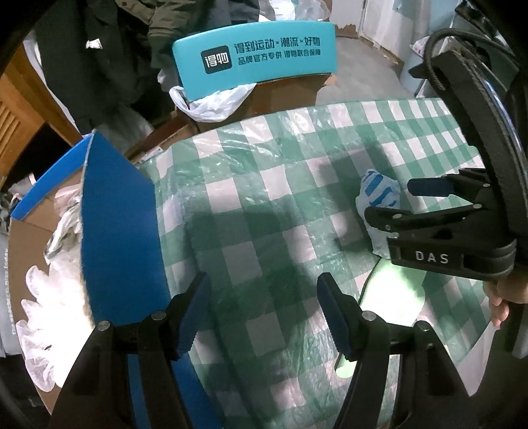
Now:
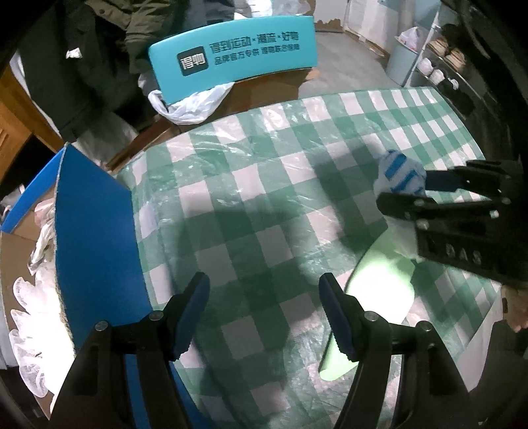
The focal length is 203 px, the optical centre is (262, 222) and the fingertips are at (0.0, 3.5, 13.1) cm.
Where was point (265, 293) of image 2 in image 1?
[289, 289]
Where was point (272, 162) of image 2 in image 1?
[298, 165]
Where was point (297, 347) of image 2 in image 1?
[316, 344]
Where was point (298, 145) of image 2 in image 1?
[322, 150]
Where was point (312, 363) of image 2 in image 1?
[330, 360]
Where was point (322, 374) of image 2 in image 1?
[338, 371]
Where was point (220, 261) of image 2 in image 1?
[247, 257]
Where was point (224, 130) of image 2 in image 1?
[252, 130]
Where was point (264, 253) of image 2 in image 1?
[289, 251]
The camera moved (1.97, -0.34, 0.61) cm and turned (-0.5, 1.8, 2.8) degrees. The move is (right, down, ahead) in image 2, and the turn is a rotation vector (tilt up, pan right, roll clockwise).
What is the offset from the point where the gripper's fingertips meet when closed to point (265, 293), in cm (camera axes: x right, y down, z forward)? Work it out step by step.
Same point in image 1: (289, 289)
Lens distortion: small
Corrected for the turn = (289, 289) rotated by (0.5, -1.8, -2.8) degrees = (286, 286)
Disparity in x = 286 - 265 = 21 px
Pixels from centre = 286 - 262 = 24 px
Depth = (focal length * move right - pixels from centre * move ahead) / disparity = (203 * 1.97 - 24 * 0.61) / 21 = (399.91 - 14.64) / 21 = 385.27 / 21 = 18.3 cm
Right of the camera ≈ 0.2 cm
Down from the camera ≈ 6.7 cm
From the fingertips = (right, down, depth) - fingertips = (0.2, 6.7, 18.3) - (0.0, 3.5, 13.1) = (0.2, 3.2, 5.2) cm
Between the fingers? no
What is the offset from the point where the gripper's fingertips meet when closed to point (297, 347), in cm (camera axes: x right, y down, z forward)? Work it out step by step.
Same point in image 1: (316, 344)
Lens distortion: too large to triangulate
Estimated depth ≈ 15.8 cm
Right of the camera ≈ 3.2 cm
Down from the camera ≈ 11.5 cm
From the fingertips = (right, down, depth) - fingertips = (3.2, 11.5, 15.8) - (0.0, 3.5, 13.1) = (3.2, 8.0, 2.7) cm
Between the fingers? no
